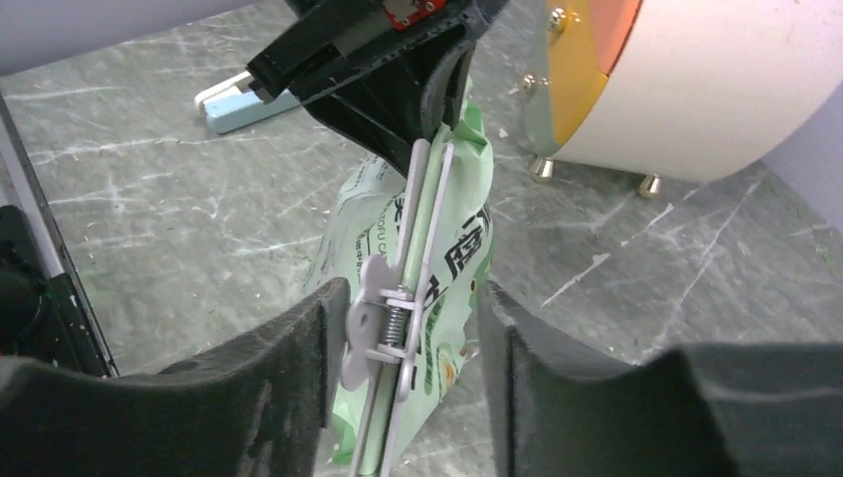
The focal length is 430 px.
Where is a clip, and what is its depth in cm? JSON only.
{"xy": [233, 108], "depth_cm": 43.2}
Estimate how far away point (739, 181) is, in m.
0.52
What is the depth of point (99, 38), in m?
0.48
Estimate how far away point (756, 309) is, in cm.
44.1
